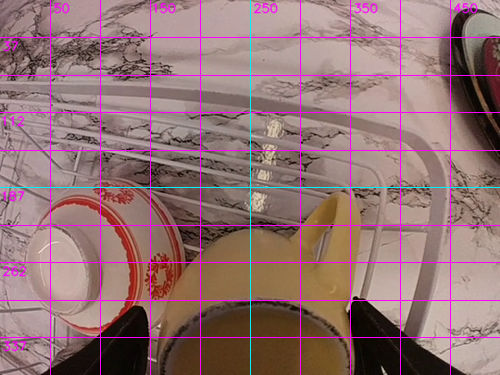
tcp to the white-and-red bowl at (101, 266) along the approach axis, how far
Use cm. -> Approx. 2.8cm.
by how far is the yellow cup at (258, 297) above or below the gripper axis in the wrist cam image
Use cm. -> Up: 3.6cm.
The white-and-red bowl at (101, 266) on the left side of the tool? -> Yes.
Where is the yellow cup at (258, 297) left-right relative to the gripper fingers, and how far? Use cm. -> Right: 0.2cm.
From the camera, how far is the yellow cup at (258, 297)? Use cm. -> Approx. 6.2cm.
